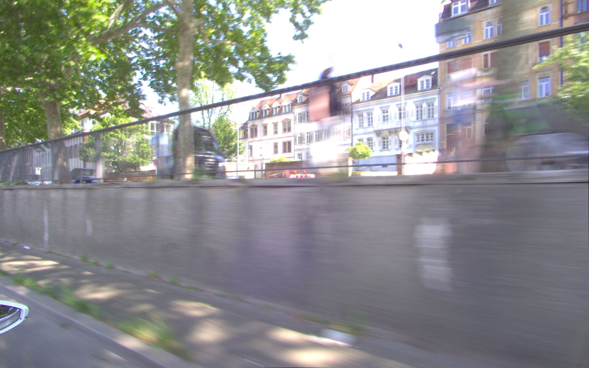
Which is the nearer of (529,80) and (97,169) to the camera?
(529,80)

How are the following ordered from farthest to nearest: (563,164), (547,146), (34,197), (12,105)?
(12,105) > (34,197) > (547,146) > (563,164)

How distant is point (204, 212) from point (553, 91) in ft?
12.2

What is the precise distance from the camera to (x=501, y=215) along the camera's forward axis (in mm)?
2246

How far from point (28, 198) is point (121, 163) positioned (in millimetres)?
3983

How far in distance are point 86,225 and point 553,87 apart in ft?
23.2

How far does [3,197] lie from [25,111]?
49.5 feet

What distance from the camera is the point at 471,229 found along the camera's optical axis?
237 centimetres

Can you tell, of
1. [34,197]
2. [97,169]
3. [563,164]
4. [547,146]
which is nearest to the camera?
[563,164]

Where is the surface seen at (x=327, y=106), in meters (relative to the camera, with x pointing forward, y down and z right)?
(3.28, -0.87, 0.35)

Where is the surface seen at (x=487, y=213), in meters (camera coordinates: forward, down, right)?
(2.30, 0.18, 1.47)

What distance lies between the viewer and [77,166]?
20.9ft

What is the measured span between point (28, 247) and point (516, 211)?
9397 millimetres

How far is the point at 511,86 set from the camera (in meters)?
2.39

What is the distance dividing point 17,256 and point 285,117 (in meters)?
6.63

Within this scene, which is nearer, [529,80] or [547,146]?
[529,80]

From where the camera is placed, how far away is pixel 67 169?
665cm

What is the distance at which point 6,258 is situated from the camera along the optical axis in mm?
6149

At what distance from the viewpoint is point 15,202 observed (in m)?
7.83

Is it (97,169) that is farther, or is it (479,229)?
(97,169)

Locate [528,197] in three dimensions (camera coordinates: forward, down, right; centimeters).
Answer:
(218, 5, 169)

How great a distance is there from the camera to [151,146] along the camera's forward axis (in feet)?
18.6

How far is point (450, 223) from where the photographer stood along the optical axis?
2.43 m
